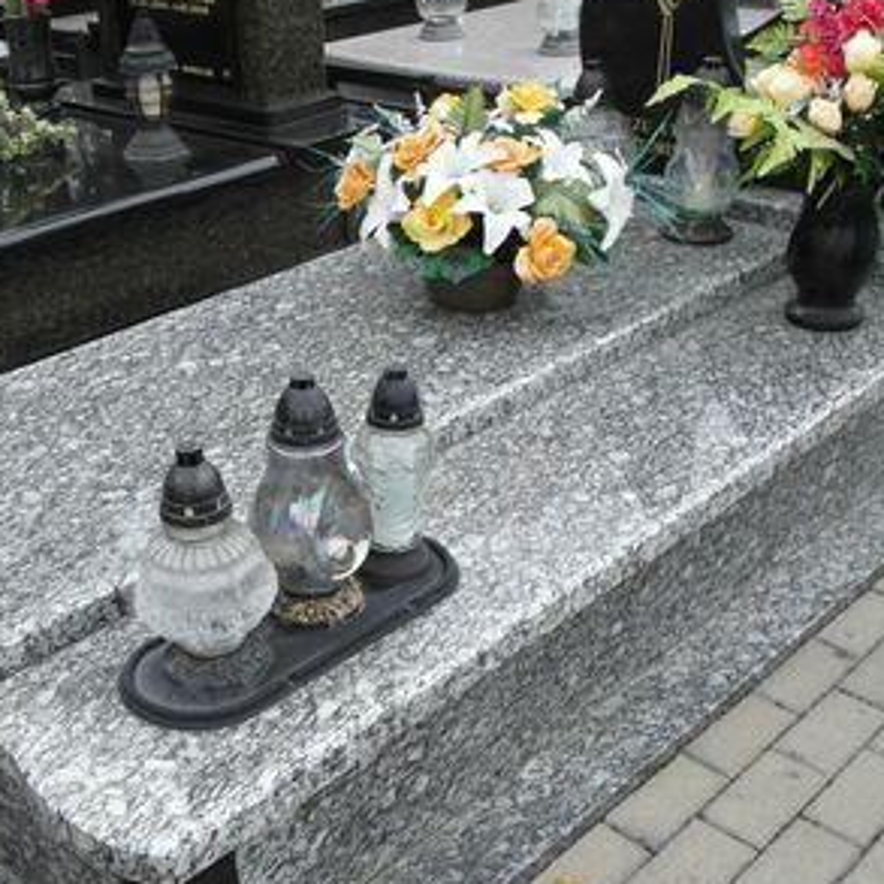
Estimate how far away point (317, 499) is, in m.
1.613
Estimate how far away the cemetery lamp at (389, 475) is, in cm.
181.0
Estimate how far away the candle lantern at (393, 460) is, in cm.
181.0
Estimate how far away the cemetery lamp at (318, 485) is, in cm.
168.8
